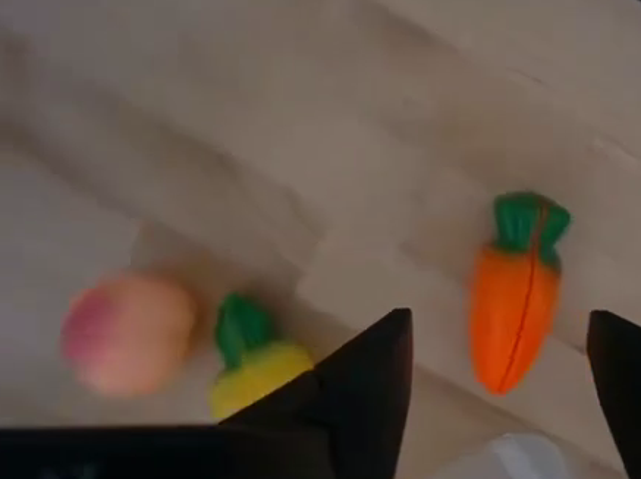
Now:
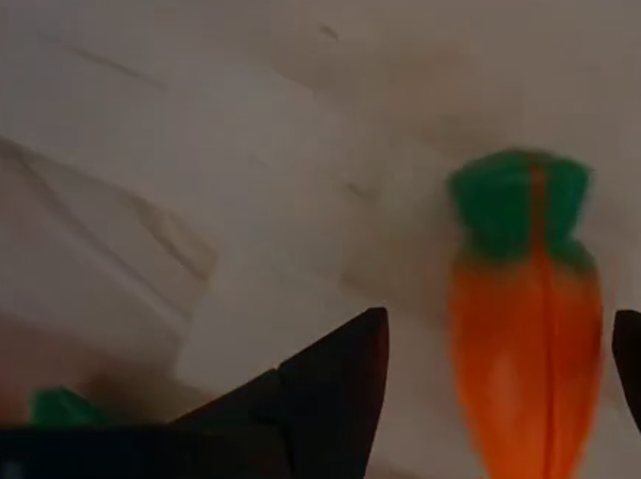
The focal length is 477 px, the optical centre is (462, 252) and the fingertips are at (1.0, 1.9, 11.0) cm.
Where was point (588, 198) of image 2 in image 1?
[567, 229]
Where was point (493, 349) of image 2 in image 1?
[495, 304]
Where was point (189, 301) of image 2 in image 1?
[309, 251]
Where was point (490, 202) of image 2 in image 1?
[512, 222]
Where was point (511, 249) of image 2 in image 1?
[517, 249]
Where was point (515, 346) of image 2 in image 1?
[507, 304]
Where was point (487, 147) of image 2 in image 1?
[500, 180]
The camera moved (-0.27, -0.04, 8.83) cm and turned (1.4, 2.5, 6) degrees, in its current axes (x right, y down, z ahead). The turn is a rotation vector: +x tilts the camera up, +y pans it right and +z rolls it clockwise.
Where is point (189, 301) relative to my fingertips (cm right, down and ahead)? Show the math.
Match in image 1: (309, 251)
Lens distortion: small
With the camera's turn undone = (309, 251) rotated by (-1.4, -2.5, -6) degrees = (287, 280)
Disparity in x = 287 − 189 = 98 px
Pixels from centre = 287 − 462 = -175 px
Depth = (focal length × move right − pixels from centre × move ahead) / disparity = (477 × (-0.27) − (-175) × 8.83) / 98 = (-128.79 − (-1545.25)) / 98 = 1416.46 / 98 = 14.5 cm
Right of the camera = (x − centre x) × depth / focal length = (189 − 462) × 14.5 / 477 = -8.3 cm
Down from the camera = (y − centre y) × depth / focal length = (301 − 252) × 14.5 / 477 = 1.5 cm
Offset = (right, down, depth) − fingertips = (-8.3, 1.5, 14.5) − (1.0, 1.9, 11.0) = (-9.3, -0.4, 3.5) cm
Is that point where the fingertips would close? no
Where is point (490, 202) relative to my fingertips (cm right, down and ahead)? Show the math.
Match in image 1: (512, 222)
Lens distortion: too large to triangulate
Depth by eye ≈ 11.8 cm
Right of the camera = (x − centre x) × depth / focal length = (490 − 462) × 11.8 / 477 = 0.7 cm
Down from the camera = (y − centre y) × depth / focal length = (202 − 252) × 11.8 / 477 = -1.2 cm
Offset = (right, down, depth) − fingertips = (0.7, -1.2, 11.8) − (1.0, 1.9, 11.0) = (-0.3, -3.1, 0.8) cm
Is that point where the fingertips would close? no
